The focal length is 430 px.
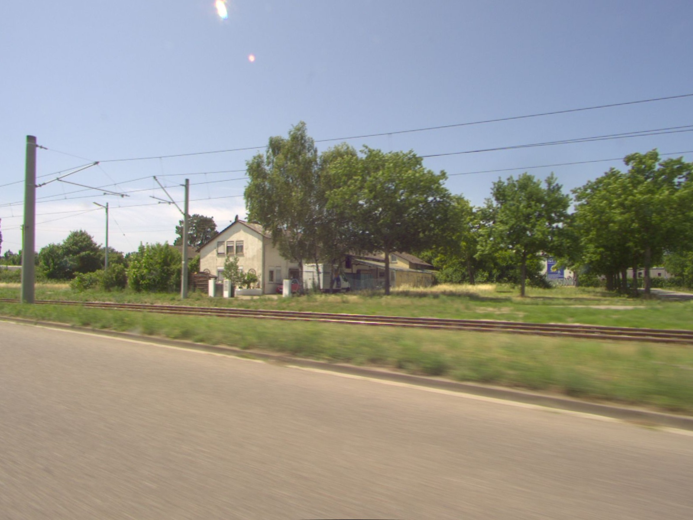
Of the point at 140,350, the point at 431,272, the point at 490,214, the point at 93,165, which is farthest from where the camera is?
the point at 431,272

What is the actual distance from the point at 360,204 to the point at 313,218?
3.56m

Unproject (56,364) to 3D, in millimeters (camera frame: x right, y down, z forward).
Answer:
(-4625, 1604, 6801)

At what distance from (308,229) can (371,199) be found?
538 cm

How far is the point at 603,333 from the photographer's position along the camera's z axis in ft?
44.9

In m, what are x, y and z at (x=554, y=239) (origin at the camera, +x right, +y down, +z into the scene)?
(15.88, -1.50, 32.41)

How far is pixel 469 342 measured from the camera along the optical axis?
7.51 metres

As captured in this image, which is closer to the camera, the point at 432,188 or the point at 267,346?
the point at 267,346

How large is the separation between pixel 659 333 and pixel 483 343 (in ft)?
35.3

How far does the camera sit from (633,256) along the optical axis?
141ft

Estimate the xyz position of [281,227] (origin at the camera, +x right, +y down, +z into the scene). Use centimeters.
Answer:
(-487, -232, 3196)

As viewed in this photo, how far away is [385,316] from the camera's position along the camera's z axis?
18666 mm

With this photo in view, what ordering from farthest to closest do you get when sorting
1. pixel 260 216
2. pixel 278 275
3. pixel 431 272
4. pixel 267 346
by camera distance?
pixel 431 272 > pixel 278 275 > pixel 260 216 > pixel 267 346

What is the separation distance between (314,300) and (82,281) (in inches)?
1101

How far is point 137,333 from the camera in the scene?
9.31 m

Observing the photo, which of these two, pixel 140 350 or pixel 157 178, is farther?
pixel 157 178

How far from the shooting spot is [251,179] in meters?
31.4

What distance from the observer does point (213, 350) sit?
7878mm

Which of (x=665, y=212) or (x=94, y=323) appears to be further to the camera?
(x=665, y=212)

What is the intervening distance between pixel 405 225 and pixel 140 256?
76.5 feet

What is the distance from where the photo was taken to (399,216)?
3076 cm

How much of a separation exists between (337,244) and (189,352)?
25.7 metres

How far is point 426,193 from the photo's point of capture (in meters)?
32.1
